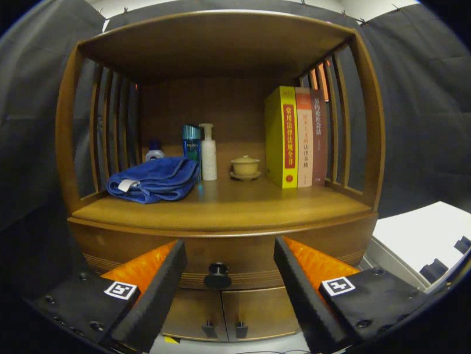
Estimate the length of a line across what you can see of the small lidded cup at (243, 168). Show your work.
Actual size ≈ 8.7 cm
Opposite edges: (230, 168), (259, 168)
Apparent size = 259 - 230 = 29 px
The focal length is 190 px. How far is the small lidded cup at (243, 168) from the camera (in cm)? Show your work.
Depth = focal length × actual size / apparent size = 190 × 8.7 / 29 = 57.0 cm
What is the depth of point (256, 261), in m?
0.266
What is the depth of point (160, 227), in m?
0.273
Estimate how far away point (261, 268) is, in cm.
26.8
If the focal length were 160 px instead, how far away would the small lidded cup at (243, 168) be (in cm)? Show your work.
Depth = focal length × actual size / apparent size = 160 × 8.7 / 29 = 48.0 cm
